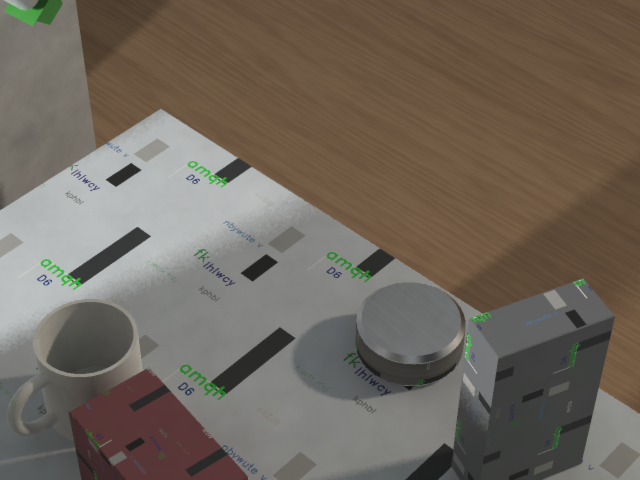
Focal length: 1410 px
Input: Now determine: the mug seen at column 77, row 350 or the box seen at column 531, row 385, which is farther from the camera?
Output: It would be the mug.
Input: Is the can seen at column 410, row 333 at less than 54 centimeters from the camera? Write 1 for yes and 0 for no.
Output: 0
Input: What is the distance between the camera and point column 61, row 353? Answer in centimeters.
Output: Maybe 106.7 centimeters.
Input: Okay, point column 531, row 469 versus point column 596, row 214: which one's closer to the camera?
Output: Point column 531, row 469 is the nearer one.
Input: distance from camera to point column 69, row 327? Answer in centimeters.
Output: Roughly 105.6 centimeters from the viewpoint.
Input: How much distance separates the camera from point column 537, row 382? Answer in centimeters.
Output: I'd estimate 93.4 centimeters.
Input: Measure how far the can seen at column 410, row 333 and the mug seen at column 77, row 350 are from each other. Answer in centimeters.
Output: roughly 25.6 centimeters
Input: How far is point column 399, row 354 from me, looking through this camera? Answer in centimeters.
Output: It's 106.5 centimeters away.
